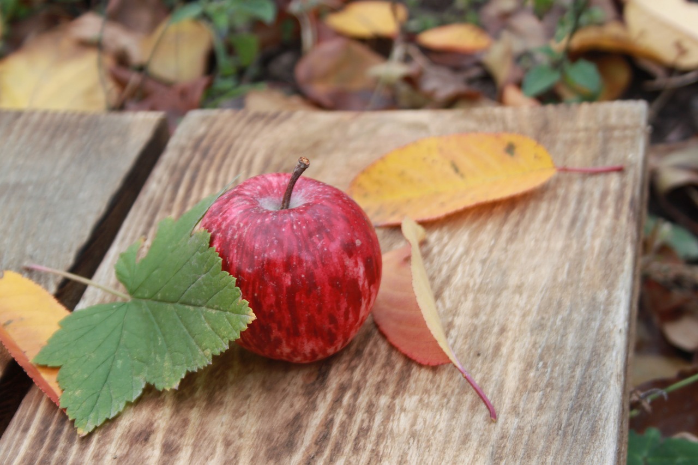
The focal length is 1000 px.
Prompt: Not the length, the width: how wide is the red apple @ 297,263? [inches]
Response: Around 2.7 inches.

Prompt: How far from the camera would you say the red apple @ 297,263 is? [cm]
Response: Around 35.2 centimetres.

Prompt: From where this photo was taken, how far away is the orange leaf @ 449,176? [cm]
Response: Around 44.0 centimetres.

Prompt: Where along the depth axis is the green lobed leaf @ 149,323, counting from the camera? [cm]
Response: Around 36.5 centimetres.

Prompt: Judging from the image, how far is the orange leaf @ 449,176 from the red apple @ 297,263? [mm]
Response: Around 113 millimetres.

